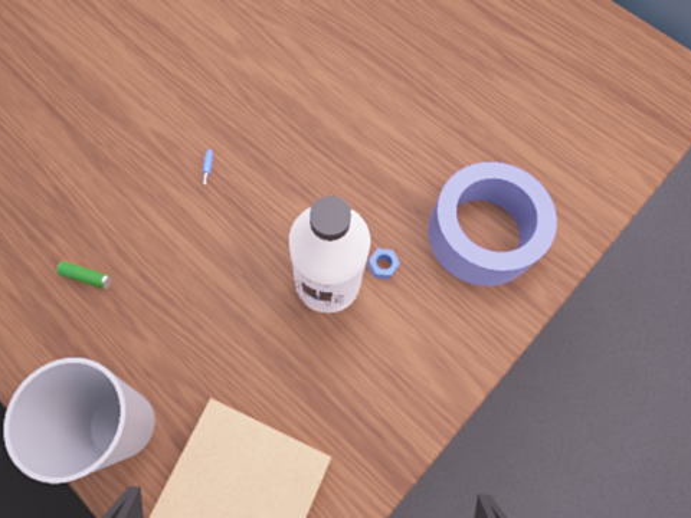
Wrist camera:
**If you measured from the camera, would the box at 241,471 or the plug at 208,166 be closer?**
The box

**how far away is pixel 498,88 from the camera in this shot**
60.9 centimeters

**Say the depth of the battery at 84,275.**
50.0 centimeters

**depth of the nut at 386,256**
52.7 centimeters

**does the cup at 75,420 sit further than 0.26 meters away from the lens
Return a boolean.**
True

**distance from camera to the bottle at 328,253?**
39.4 centimeters

